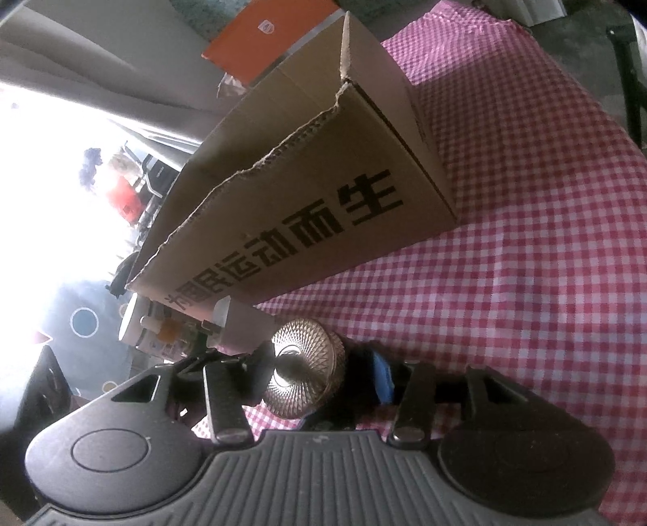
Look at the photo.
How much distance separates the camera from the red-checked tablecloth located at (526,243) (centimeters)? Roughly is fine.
13cm
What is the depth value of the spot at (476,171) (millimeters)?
173mm
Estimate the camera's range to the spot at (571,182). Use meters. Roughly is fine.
0.12m
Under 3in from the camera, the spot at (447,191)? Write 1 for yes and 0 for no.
0
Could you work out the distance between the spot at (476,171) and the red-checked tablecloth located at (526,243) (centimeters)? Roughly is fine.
7cm
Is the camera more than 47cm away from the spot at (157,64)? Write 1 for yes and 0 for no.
1
